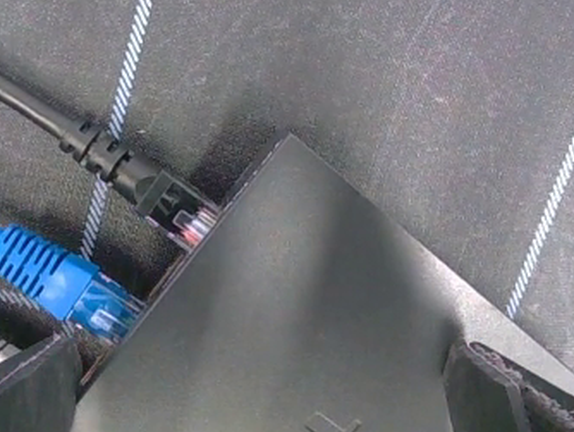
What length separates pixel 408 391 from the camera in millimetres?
148

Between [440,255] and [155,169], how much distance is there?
0.241 ft

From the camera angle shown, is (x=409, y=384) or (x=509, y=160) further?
(x=509, y=160)

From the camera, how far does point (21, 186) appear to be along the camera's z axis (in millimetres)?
157

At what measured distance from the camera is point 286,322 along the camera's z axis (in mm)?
143

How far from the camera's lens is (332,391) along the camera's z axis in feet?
0.480

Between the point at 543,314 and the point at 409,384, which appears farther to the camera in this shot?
the point at 543,314

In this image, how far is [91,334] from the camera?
0.150 m

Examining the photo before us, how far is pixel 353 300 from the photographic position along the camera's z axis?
143mm

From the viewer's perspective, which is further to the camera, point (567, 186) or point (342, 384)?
point (567, 186)

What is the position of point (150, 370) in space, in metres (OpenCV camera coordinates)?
(-0.029, 0.033, 0.142)

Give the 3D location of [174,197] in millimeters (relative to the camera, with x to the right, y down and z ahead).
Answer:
(-25, -4, 151)

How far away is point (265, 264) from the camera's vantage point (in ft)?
0.459

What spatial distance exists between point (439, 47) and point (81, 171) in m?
0.088

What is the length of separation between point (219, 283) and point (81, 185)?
4.4 centimetres

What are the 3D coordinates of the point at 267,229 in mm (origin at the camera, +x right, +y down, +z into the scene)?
(-4, 3, 139)

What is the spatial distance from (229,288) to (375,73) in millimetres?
62

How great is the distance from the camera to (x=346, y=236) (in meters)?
0.141

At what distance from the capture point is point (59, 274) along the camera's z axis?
14.6 centimetres

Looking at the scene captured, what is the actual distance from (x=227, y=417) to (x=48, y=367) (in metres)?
0.040

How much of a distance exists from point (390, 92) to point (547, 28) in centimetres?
4.0
